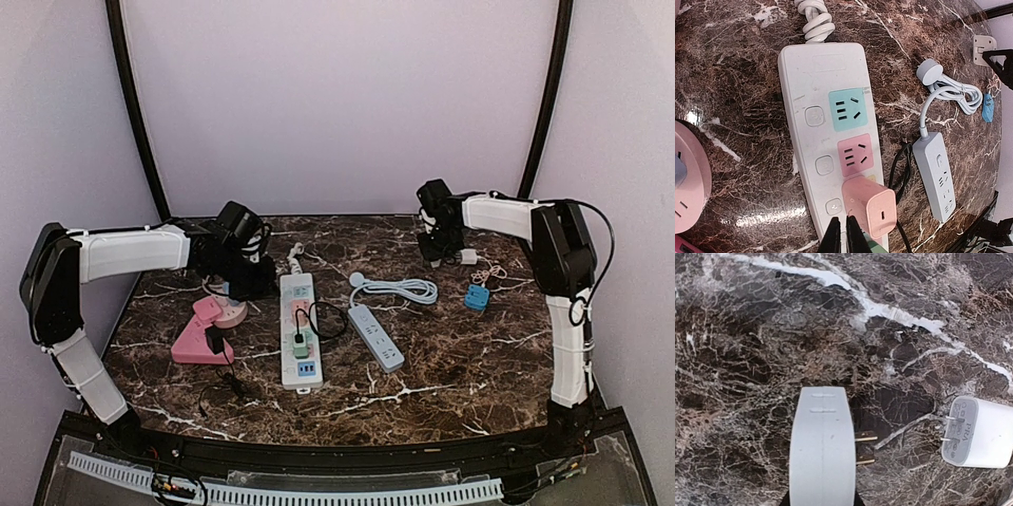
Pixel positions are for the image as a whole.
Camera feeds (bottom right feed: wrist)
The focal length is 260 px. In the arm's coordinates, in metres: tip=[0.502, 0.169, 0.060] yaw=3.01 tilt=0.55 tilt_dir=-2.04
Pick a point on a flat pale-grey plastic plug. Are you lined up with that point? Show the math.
Flat pale-grey plastic plug: at (820, 466)
Where the gripper would land: (821, 499)
Gap right in the picture ≈ -0.006 m
Gap up in the picture ≈ 0.023 m
Picture right, in the arm's axes = (cos(yaw), sin(yaw)) = (cos(3.01), sin(3.01)) = (-0.991, 0.131)
Picture up, in the arm's axes = (-sin(yaw), cos(yaw)) = (-0.131, -0.991)
Move = gap right · picture right + gap up · picture up = -0.006 · (-0.991, 0.131) + 0.023 · (-0.131, -0.991) = (0.003, -0.024) m
New position = tip + move = (0.502, 0.169) + (0.003, -0.024) = (0.505, 0.145) m
Length of the move = √(0.003² + (-0.024)²) = 0.024 m
Lined up (within 0.02 m)? 0.024 ≥ 0.02, so no
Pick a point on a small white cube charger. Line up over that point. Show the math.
Small white cube charger: at (980, 433)
Where the gripper would land: (821, 499)
Gap right in the picture ≈ 0.096 m
Gap up in the picture ≈ 0.016 m
Picture right, in the arm's axes = (cos(yaw), sin(yaw)) = (cos(3.01), sin(3.01)) = (-0.991, 0.131)
Picture up, in the arm's axes = (-sin(yaw), cos(yaw)) = (-0.131, -0.991)
Move = gap right · picture right + gap up · picture up = 0.096 · (-0.991, 0.131) + 0.016 · (-0.131, -0.991) = (-0.097, -0.003) m
New position = tip + move = (0.502, 0.169) + (-0.097, -0.003) = (0.405, 0.166) m
Length of the move = √((-0.097)² + (-0.003)²) = 0.097 m
Lined up before moving (within 0.02 m)? 0.097 ≥ 0.02, so no
